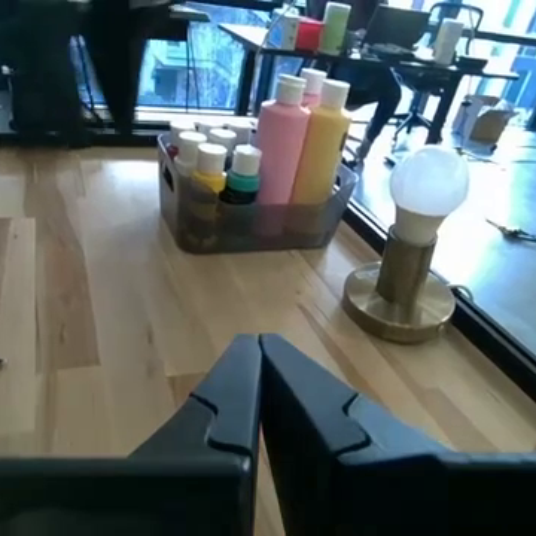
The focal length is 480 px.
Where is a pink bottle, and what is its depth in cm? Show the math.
Location: (285, 116)
Edge pixels: (266, 203), (292, 76)
Apparent size = √((292 − 266)² + (203 − 76)²) = 130 px
Physical size ≈ 12.5 cm
Depth = focal length × physical size ÷ apparent size = 480 × 12.5 ÷ 130 = 46.2 cm
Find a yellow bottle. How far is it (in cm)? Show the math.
Location: (331, 119)
Edge pixels: (310, 202), (339, 81)
Apparent size = √((339 − 310)² + (202 − 81)²) = 124 px
Physical size ≈ 12.4 cm
Depth = focal length × physical size ÷ apparent size = 480 × 12.4 ÷ 124 = 48.0 cm
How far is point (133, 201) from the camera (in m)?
0.573
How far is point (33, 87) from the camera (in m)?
0.654
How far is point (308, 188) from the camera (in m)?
0.511
